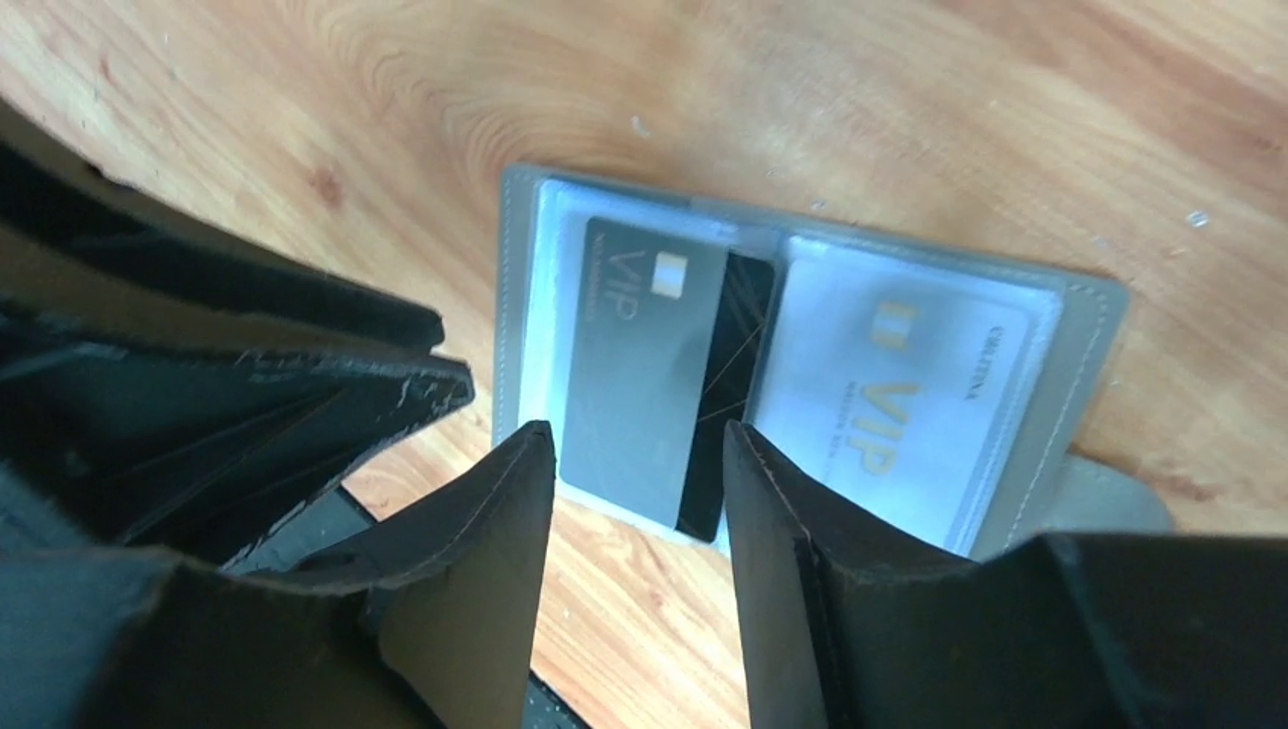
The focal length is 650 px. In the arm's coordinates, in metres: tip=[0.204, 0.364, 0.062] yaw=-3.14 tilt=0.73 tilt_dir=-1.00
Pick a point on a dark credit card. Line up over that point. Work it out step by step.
Dark credit card: pixel (646, 365)
Spot straight below the gripper: (677, 391)
Gap right in the picture: about -0.009 m
Gap up in the picture: about 0.007 m
Picture right, in the arm's axes = (cos(yaw), sin(yaw)) = (cos(-3.14), sin(-3.14)) = (-1.000, -0.002)
Picture up, in the arm's axes = (-sin(yaw), cos(yaw)) = (0.002, -1.000)
Move = gap right * picture right + gap up * picture up = -0.009 * (-1.000, -0.002) + 0.007 * (0.002, -1.000) = (0.009, -0.007) m
Goal = tip + move = (0.204, 0.364) + (0.009, -0.007) = (0.213, 0.357) m
Distance to move = sqrt(0.009^2 + (-0.007)^2) = 0.011 m
Lined up already (within 0.02 m)? 0.011 < 0.02, so yes
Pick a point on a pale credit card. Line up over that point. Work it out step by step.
Pale credit card: pixel (896, 397)
Spot straight below the gripper: (677, 391)
Gap right in the picture: about 0.057 m
Gap up in the picture: about 0.006 m
Picture right, in the arm's axes = (cos(yaw), sin(yaw)) = (cos(-3.14), sin(-3.14)) = (-1.000, -0.002)
Picture up, in the arm's axes = (-sin(yaw), cos(yaw)) = (0.002, -1.000)
Move = gap right * picture right + gap up * picture up = 0.057 * (-1.000, -0.002) + 0.006 * (0.002, -1.000) = (-0.057, -0.006) m
Goal = tip + move = (0.204, 0.364) + (-0.057, -0.006) = (0.147, 0.358) m
Distance to move = sqrt((-0.057)^2 + (-0.006)^2) = 0.057 m
Lined up already (within 0.02 m)? 0.057 >= 0.02, so no
